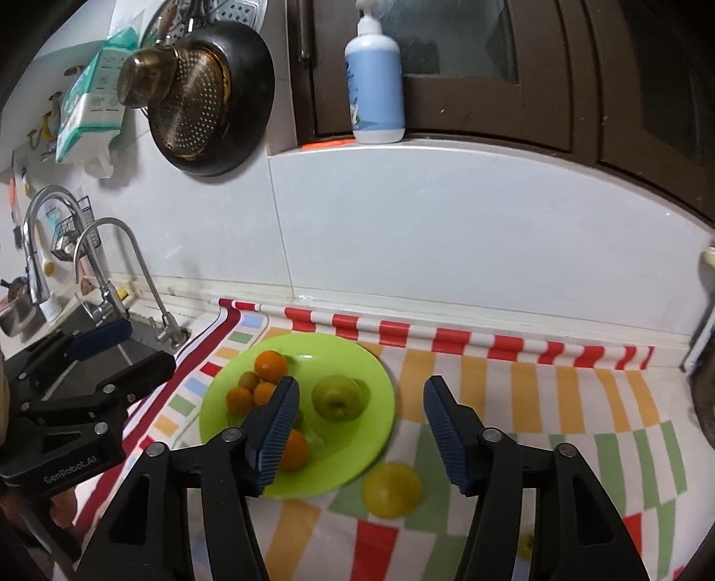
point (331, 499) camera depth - 8.0 inches
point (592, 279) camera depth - 9.8 inches
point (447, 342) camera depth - 13.3 inches
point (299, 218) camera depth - 12.7 inches
